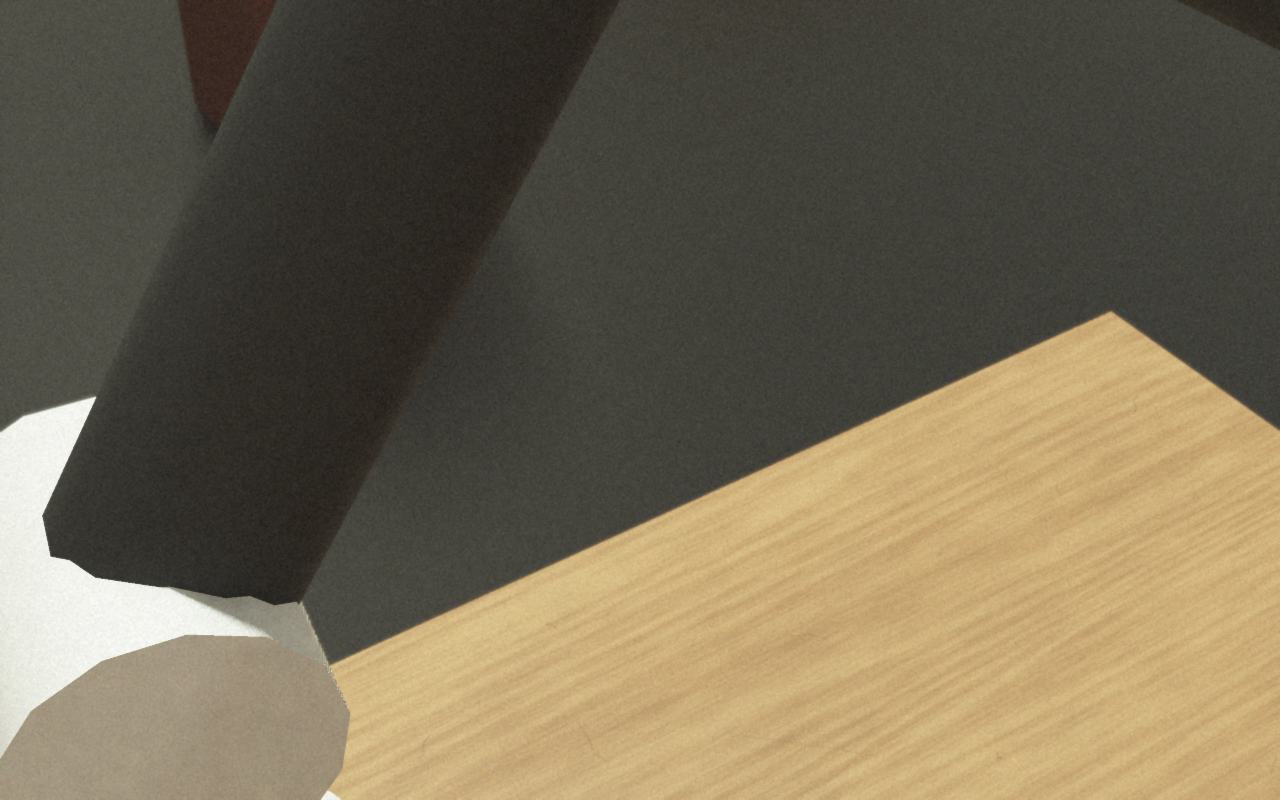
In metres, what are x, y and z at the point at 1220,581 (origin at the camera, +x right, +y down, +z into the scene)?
(0.158, 0.049, 0.547)

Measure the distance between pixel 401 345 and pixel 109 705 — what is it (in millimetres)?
77

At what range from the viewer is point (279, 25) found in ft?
1.032

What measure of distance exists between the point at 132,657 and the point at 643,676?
0.211 meters

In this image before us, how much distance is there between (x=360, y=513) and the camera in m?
1.875

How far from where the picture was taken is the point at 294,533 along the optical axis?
344 mm

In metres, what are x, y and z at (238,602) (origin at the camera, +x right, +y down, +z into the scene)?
(-0.069, 0.035, 0.345)

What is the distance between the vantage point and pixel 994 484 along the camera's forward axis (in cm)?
57.9

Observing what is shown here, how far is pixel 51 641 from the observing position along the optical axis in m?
0.336

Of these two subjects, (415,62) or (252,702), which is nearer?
(415,62)

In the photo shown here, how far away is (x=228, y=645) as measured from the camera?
0.338 metres

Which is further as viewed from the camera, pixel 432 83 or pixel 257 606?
pixel 257 606

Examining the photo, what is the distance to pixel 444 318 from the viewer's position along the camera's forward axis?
338mm

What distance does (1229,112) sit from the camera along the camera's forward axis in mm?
2410

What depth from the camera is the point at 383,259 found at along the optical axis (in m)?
0.318

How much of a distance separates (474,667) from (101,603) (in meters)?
0.196

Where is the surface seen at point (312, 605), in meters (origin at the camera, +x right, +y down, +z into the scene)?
(-0.290, 0.182, 1.782)

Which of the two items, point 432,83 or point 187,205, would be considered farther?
point 187,205

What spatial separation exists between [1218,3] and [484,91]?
0.108 m

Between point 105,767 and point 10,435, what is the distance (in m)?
0.070

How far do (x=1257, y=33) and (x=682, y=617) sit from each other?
0.299 meters
